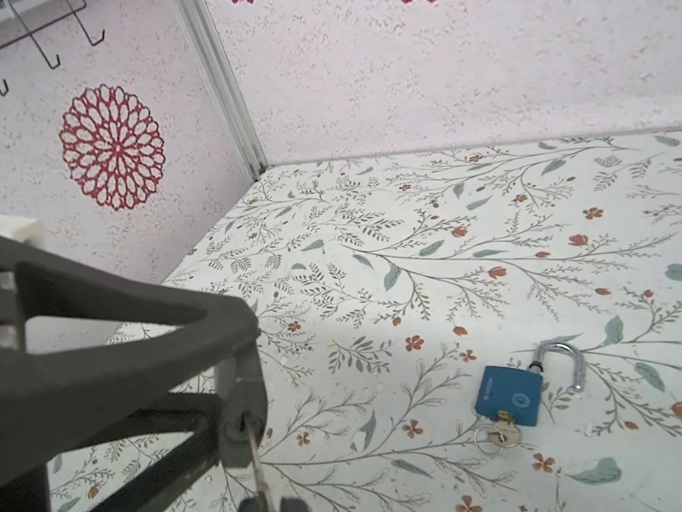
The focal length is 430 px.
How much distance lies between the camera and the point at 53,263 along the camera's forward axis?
104 millimetres

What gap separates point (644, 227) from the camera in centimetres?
42.1

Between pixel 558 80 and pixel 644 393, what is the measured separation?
1.308 feet

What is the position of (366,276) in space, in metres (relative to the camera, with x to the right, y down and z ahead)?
(0.024, 0.021, 0.478)

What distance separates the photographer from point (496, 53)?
590 mm

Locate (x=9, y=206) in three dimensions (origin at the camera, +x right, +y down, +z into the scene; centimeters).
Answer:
(-42.5, -6.1, 49.1)

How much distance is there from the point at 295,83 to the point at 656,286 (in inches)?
22.12

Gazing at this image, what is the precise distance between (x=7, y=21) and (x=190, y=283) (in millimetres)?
363

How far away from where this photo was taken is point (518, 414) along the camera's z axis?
304 millimetres

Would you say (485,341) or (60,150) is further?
(60,150)

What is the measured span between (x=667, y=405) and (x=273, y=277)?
37.2 cm

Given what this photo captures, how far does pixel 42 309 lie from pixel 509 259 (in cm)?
40.7

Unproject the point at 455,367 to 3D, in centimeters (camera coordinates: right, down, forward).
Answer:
(8.9, 8.5, 36.0)

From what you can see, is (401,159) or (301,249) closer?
(301,249)

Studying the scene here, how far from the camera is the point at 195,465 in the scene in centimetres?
11.7

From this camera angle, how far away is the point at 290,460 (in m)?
0.331

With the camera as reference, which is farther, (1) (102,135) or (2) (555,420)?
(1) (102,135)

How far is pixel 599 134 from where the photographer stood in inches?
23.09

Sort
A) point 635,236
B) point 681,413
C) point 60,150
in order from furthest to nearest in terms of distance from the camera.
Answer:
point 60,150 > point 635,236 > point 681,413

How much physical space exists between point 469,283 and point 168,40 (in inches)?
23.56

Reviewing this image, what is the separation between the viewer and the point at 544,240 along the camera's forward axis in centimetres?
44.2

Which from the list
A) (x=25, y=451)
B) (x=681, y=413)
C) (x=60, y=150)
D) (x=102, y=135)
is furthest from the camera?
(x=102, y=135)

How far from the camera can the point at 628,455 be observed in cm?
28.1
